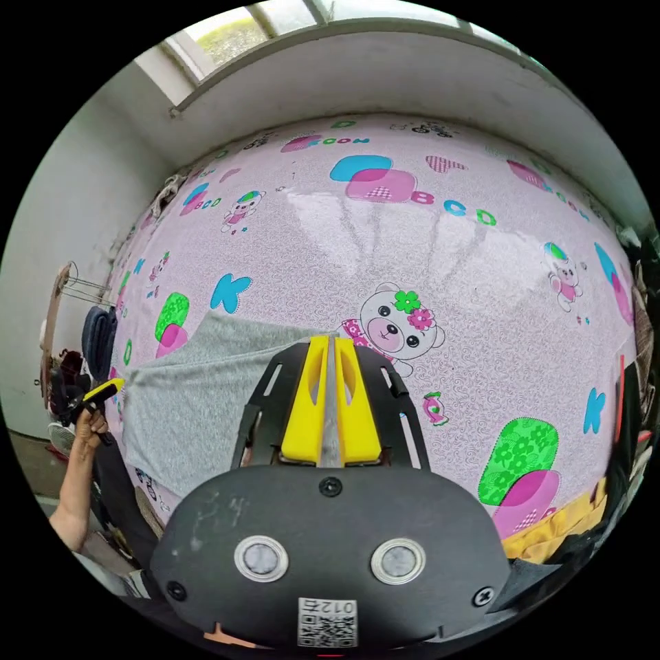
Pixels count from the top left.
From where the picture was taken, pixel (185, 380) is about 38.6 cm away.
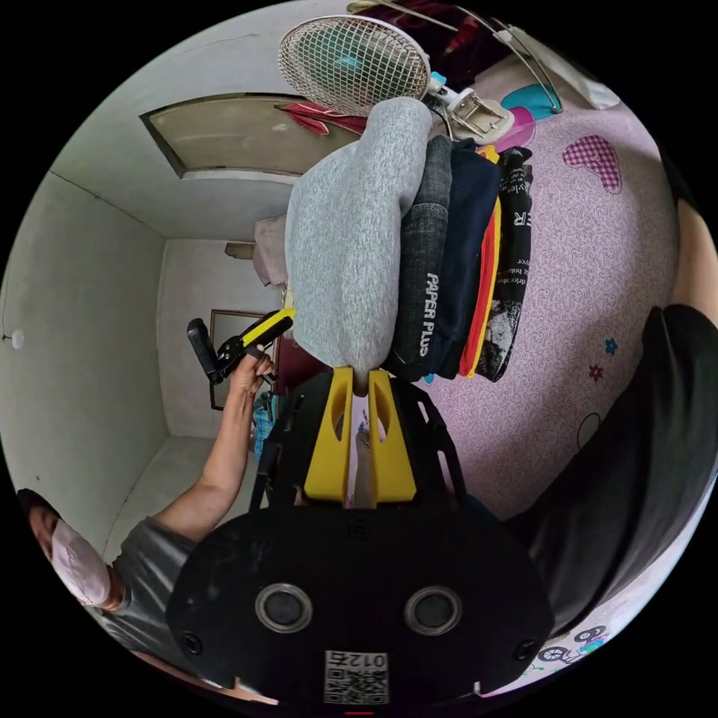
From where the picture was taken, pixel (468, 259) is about 22.3 cm away.
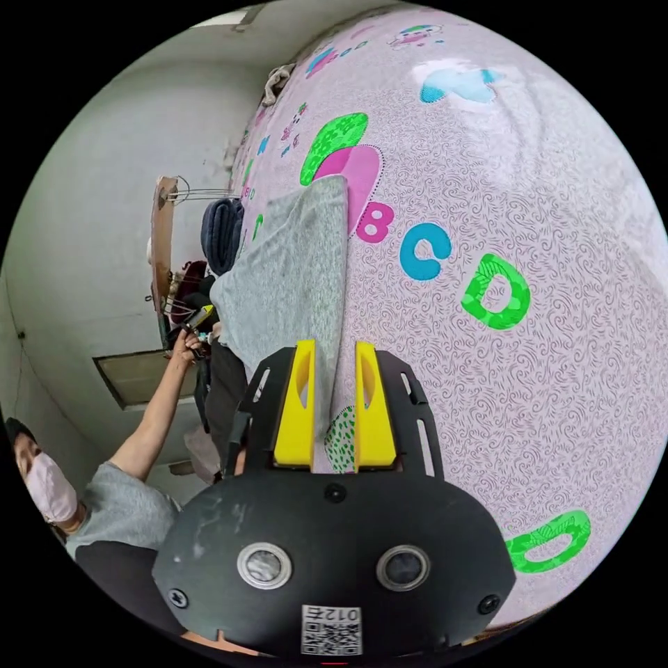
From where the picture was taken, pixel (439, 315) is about 17.5 cm away.
